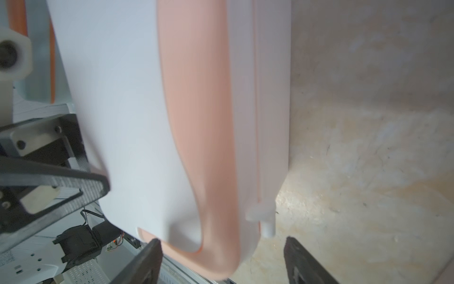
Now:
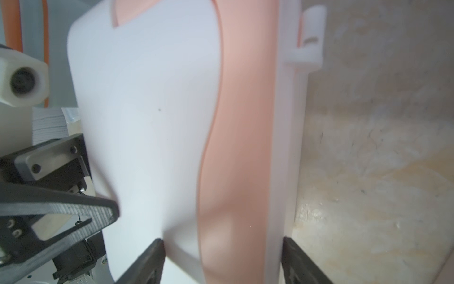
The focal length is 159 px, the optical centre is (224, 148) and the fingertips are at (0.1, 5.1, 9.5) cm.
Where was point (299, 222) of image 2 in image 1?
[299, 227]
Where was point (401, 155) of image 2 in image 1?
[406, 173]
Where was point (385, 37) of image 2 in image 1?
[401, 56]
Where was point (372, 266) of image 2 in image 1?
[368, 274]
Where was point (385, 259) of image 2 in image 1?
[381, 268]
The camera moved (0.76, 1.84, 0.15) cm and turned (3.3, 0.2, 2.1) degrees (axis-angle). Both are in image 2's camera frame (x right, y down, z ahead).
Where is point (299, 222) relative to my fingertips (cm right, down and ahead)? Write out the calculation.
In image 1: (299, 227)
Lens distortion: small, but non-square pixels can throw off triangulation
Depth by eye ~ 20.5 cm
Right of the camera ~ 9.7 cm
Down from the camera ~ 8.8 cm
Offset = (right, down, depth) - fingertips = (9.7, 8.8, 20.5) - (0.1, 5.1, 9.5) = (9.6, 3.7, 11.0) cm
Would the fingertips close on that exact spot? no
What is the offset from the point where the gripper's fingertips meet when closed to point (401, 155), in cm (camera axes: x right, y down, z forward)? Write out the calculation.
In image 1: (406, 173)
Lens distortion: small, but non-square pixels can throw off triangulation
Depth by eye ~ 14.4 cm
Right of the camera ~ 16.1 cm
Down from the camera ~ 0.5 cm
Offset = (right, down, depth) - fingertips = (16.1, 0.5, 14.4) - (0.1, 5.1, 9.5) = (16.0, -4.6, 4.9) cm
Would the fingertips close on that exact spot? no
